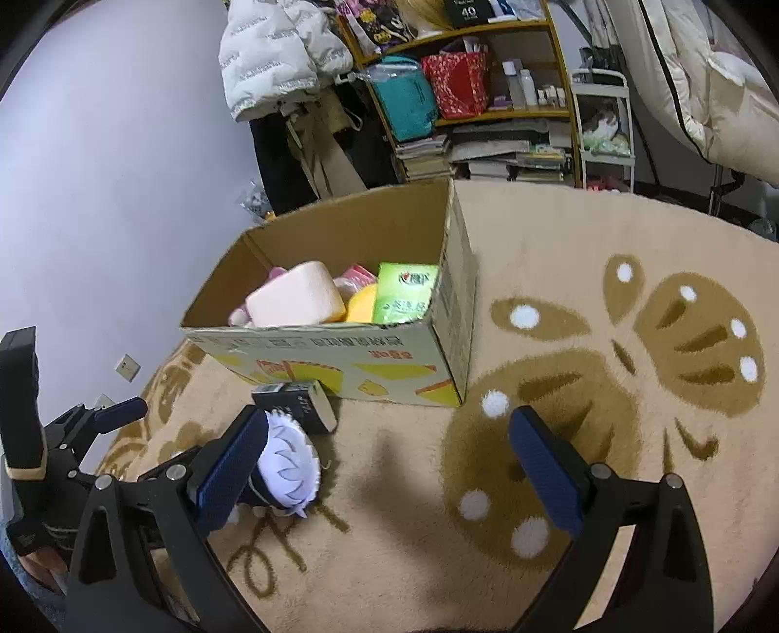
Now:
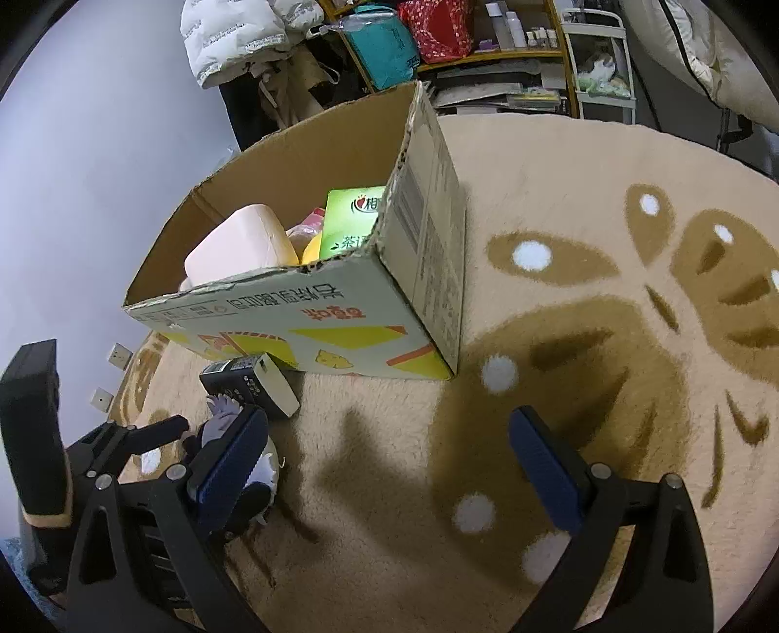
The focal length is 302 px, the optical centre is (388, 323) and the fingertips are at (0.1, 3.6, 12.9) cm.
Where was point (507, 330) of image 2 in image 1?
[502, 373]
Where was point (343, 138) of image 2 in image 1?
[386, 214]
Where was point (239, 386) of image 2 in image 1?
[292, 404]
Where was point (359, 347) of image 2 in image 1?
[399, 379]
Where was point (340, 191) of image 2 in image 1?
[388, 264]
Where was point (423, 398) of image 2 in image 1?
[438, 420]
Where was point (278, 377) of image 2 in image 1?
[324, 400]
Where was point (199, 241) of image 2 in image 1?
[259, 284]
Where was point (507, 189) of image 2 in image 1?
[509, 258]
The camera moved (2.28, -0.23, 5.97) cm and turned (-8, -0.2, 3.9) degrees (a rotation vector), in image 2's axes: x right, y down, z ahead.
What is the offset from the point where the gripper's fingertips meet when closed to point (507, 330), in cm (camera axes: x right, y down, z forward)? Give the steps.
In image 1: (502, 373)
Lens distortion: small
Without the rotation = (502, 373) rotated by (8, 0.2, -3.9) degrees = (504, 323)
Disparity in y = 323 - 330 = -7 px, too small to triangulate
Estimated depth ≈ 16.4 cm
Right of the camera ≈ 6.9 cm
Down from the camera ≈ 0.4 cm
From the fingertips = (right, down, depth) - fingertips = (6.9, 0.4, 16.4) - (0.1, 3.6, 12.9) = (6.8, -3.2, 3.5) cm
Is that point where the fingertips would close? no
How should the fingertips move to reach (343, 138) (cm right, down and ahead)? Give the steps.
In image 1: (386, 214)
Lens distortion: too large to triangulate
Estimated depth ≈ 18.0 cm
Right of the camera ≈ -3.2 cm
Down from the camera ≈ -12.9 cm
From the fingertips = (right, down, depth) - fingertips = (-3.2, -12.9, 18.0) - (0.1, 3.6, 12.9) = (-3.3, -16.5, 5.1) cm
Is that point where the fingertips would close? no
